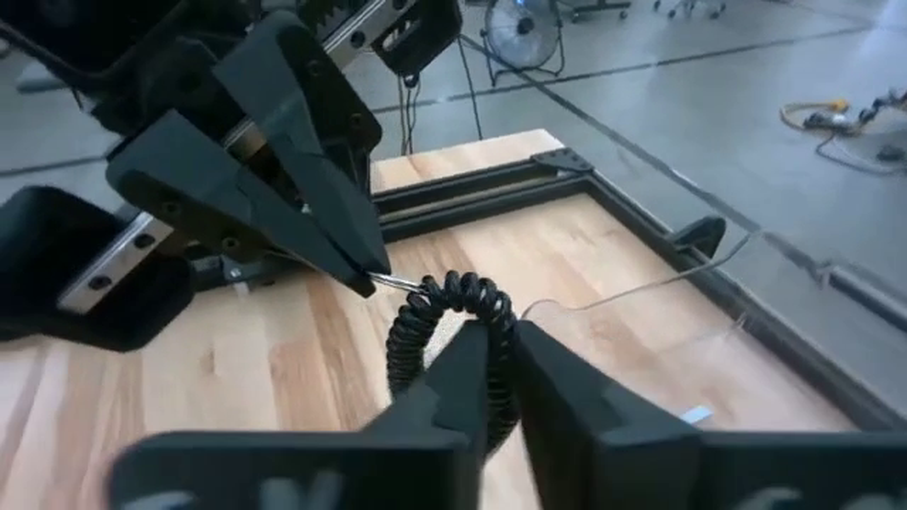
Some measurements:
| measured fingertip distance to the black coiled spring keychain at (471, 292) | 0.5 inches |
